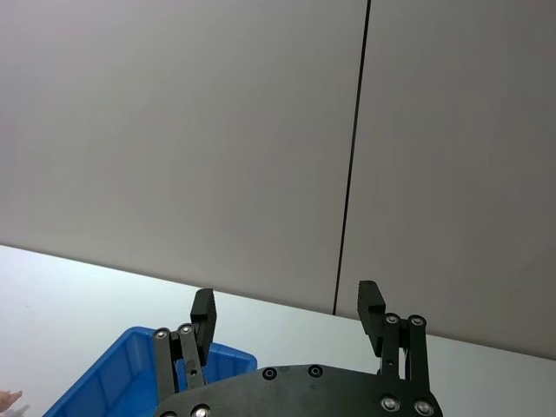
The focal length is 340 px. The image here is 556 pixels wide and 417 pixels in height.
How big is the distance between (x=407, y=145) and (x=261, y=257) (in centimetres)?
28.9

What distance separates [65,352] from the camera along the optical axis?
19.34 inches

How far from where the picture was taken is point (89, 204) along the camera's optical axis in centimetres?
64.1

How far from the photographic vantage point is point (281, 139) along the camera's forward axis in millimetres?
495

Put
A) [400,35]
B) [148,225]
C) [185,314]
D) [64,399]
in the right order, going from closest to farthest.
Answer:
[64,399], [400,35], [185,314], [148,225]

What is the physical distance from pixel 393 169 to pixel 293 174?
0.463 feet

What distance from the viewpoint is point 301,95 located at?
46.4 cm

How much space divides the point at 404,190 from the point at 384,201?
0.03 m

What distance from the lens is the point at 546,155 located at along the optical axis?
15.80 inches

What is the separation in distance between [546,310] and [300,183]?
1.264 ft

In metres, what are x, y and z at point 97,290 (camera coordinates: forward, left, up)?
(0.606, 0.318, -0.146)

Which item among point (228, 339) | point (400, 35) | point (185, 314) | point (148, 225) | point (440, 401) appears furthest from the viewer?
point (148, 225)

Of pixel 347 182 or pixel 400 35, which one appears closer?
pixel 400 35

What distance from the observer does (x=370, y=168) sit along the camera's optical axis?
0.47 m

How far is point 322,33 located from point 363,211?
246mm

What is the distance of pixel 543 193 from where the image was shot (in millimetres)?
417

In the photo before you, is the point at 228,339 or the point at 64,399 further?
the point at 228,339

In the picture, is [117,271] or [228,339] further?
[117,271]

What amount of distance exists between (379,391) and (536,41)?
0.43 meters

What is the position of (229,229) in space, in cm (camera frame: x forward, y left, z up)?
(57.7, 7.8, -3.5)

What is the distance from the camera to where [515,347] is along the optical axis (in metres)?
0.51

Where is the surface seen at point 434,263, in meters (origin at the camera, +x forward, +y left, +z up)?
(0.495, -0.230, -0.080)

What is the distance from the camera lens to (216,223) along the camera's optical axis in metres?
0.58
